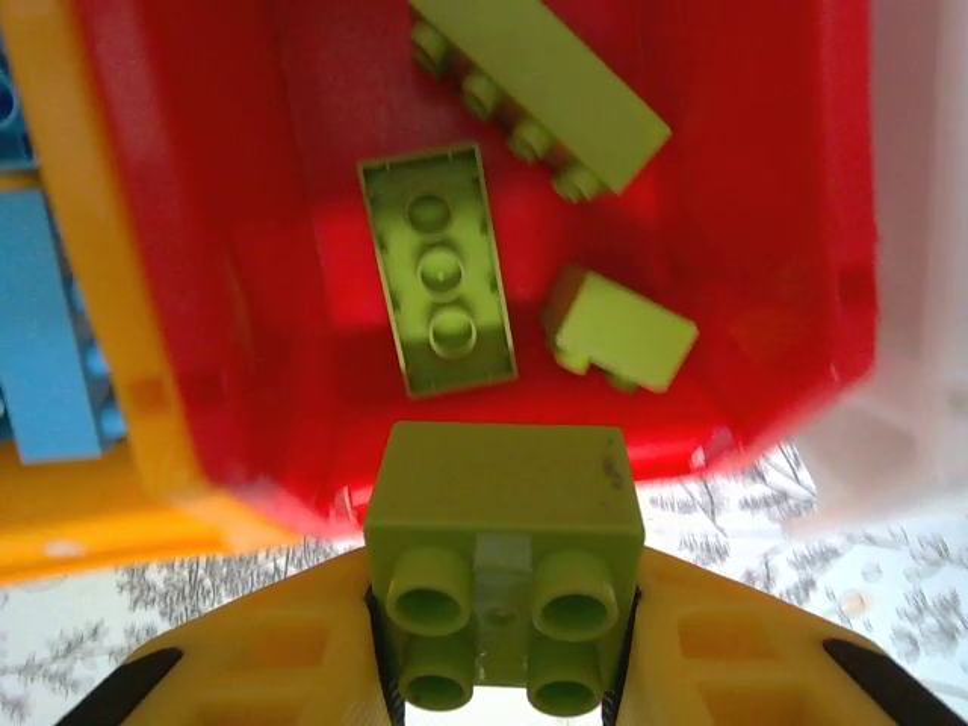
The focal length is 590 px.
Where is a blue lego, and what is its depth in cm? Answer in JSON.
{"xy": [55, 381], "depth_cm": 13.9}
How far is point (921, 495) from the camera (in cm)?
12.0
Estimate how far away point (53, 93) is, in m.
0.09
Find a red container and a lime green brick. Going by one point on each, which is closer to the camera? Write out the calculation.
Red container: at (247, 106), depth ≈ 12.4 cm
Lime green brick: at (428, 207), depth ≈ 15.4 cm
Depths: 12.4 < 15.4
Answer: red container
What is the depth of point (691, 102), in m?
0.14
